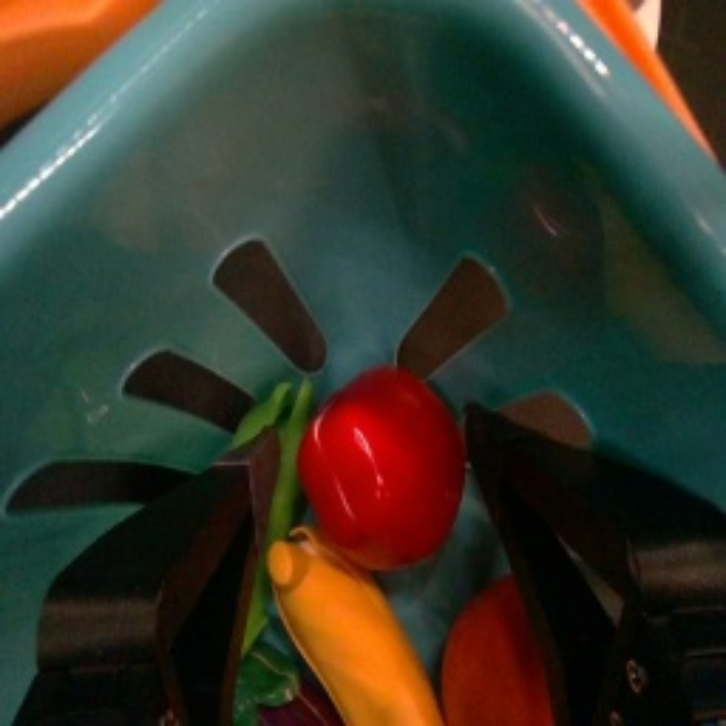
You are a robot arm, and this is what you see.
quick q: point (46, 630) under 40 mm from the cam? (yes/no) no
Guess how far point (137, 642) is from the lens. In millimetres, please. Tell me briefly. Point (137, 642) sits about 68 mm away.
What distance is point (106, 630) from the camera at? In millimetres, please. Tell me briefly. 68 mm, roughly.
Need depth of point (123, 670) from the camera. In millimetres, please. Tell me briefly. Close to 68 mm.
How much is the distance from point (123, 670) to point (46, 630)? In millimetres, please. Tell me briefly. I get 13 mm.
